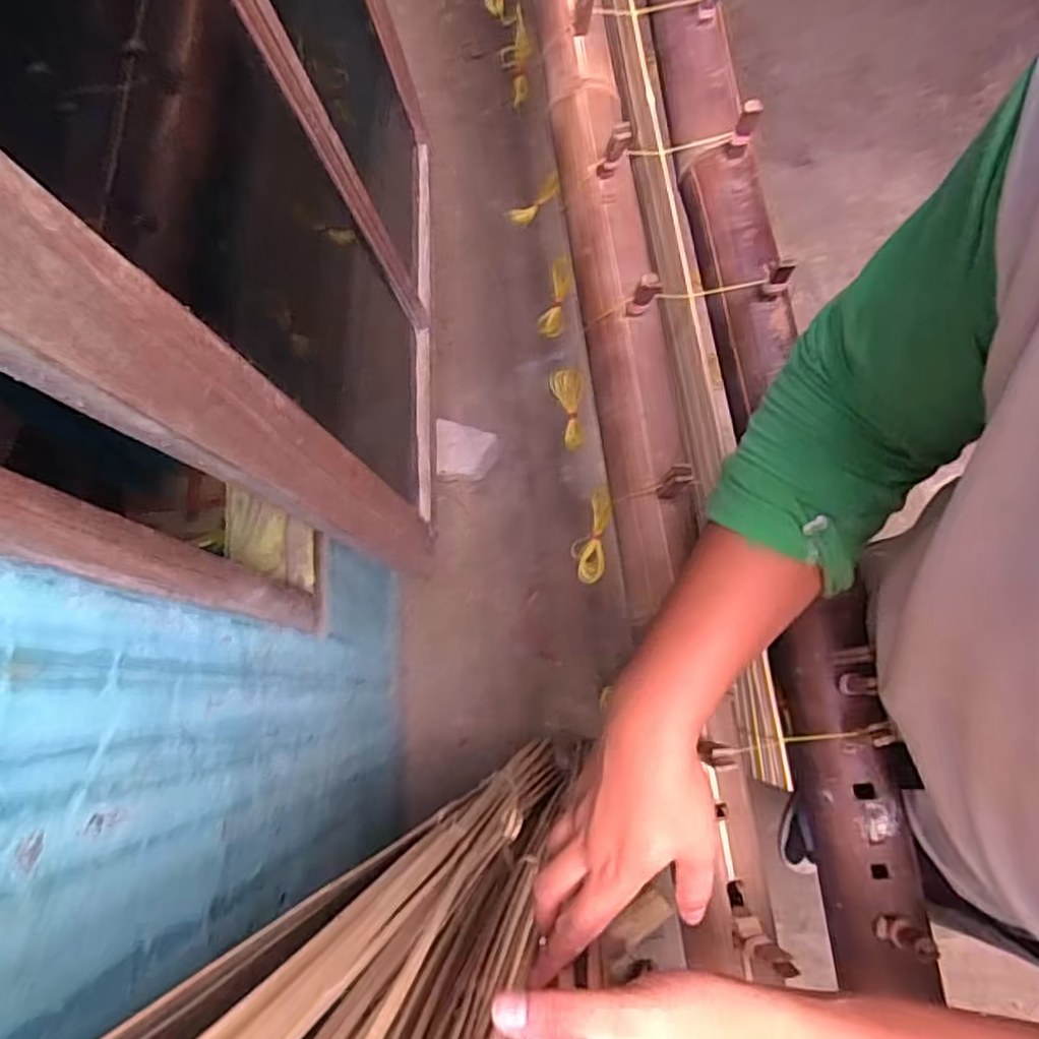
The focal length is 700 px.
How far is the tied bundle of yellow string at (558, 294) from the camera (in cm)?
81.0
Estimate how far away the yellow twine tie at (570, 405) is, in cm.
80.6
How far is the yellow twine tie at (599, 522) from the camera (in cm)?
68.6
